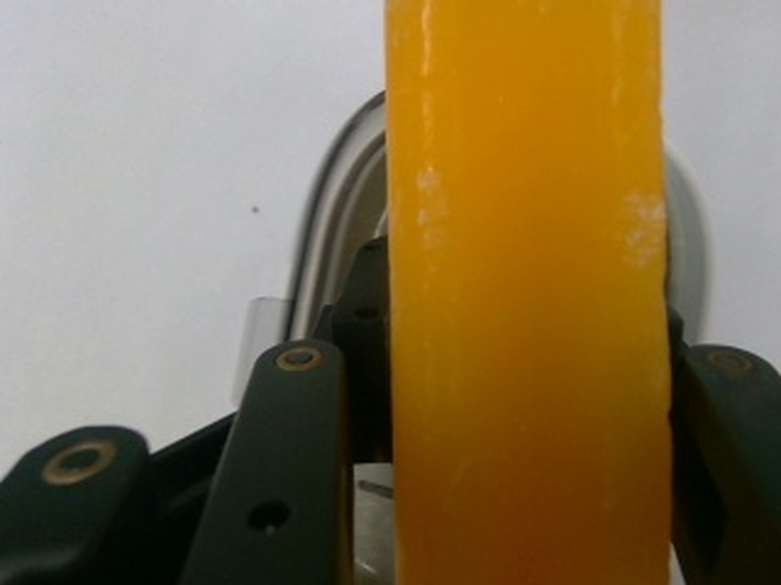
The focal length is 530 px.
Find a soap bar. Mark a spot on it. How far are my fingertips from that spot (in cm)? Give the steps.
Where the fingertips would meet: pixel (472, 269), depth ≈ 10.8 cm
Soap bar: pixel (525, 198), depth ≈ 6.9 cm
Forward = object depth - fingertip depth = 6.9 - 10.8 = -3.9 cm
Right of the fingertips ≈ 0.5 cm
Down from the fingertips ≈ -0.8 cm
Straight-line distance = sqrt(forward^2 + right^2 + down^2) = sqrt((-3.9)^2 + 0.5^2 + (-0.8)^2) = 4.0 cm
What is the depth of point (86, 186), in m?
0.169
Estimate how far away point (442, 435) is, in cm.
7.0
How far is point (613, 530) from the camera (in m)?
0.070
